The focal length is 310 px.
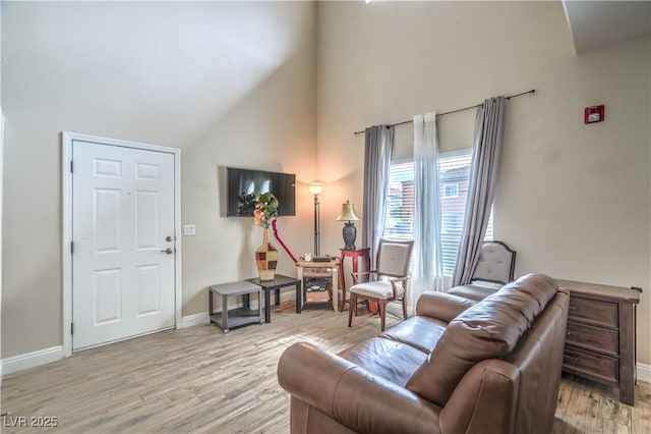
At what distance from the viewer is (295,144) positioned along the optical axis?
190 inches

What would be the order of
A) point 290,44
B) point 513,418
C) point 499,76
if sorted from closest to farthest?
point 513,418, point 499,76, point 290,44

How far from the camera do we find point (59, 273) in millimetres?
2842

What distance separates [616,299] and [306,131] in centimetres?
417

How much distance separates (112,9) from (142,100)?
0.86 metres

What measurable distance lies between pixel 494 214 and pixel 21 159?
4.47 m

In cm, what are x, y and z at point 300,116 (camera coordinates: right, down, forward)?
(-40, -160, 490)

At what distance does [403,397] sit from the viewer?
3.84 ft

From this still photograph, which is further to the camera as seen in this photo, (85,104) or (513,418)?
(85,104)

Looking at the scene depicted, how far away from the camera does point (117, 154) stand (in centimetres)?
317

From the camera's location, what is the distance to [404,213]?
4102 mm

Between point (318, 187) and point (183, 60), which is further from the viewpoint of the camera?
point (318, 187)

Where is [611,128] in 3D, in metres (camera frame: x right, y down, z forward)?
(2.42, -0.74, 2.60)

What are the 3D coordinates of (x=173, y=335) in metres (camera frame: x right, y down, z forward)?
(-1.68, 1.31, 3.40)

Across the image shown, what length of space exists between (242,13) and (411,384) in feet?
15.3

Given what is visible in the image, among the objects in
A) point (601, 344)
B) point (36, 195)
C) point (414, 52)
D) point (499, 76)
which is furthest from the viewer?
point (414, 52)

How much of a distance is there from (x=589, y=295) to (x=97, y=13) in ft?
16.3

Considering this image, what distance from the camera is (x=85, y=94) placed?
9.73ft

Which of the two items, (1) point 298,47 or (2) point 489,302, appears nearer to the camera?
(2) point 489,302

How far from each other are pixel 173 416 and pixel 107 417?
17.1 inches

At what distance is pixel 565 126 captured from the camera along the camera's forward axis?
2.83 m

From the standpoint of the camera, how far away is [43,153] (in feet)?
9.05

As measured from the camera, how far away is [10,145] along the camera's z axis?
2592mm
